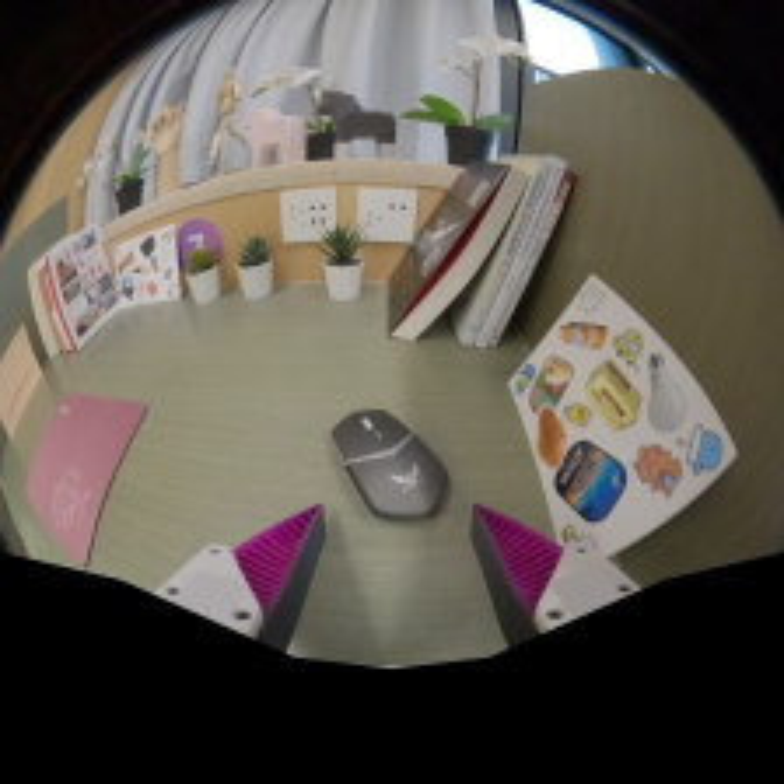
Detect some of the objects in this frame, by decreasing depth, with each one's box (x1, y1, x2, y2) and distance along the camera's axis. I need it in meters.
- white power outlet: [357, 189, 416, 242]; 0.409 m
- small potted succulent: [238, 234, 273, 298]; 0.406 m
- purple round card: [178, 217, 224, 270]; 0.402 m
- white power outlet: [280, 189, 336, 245]; 0.402 m
- small potted succulent: [315, 224, 364, 301]; 0.401 m
- small potted succulent: [186, 245, 220, 304]; 0.401 m
- book: [452, 154, 553, 346]; 0.336 m
- book: [476, 172, 574, 346]; 0.309 m
- book: [388, 161, 528, 340]; 0.274 m
- black computer mouse: [332, 410, 448, 518]; 0.206 m
- book: [508, 276, 738, 556]; 0.164 m

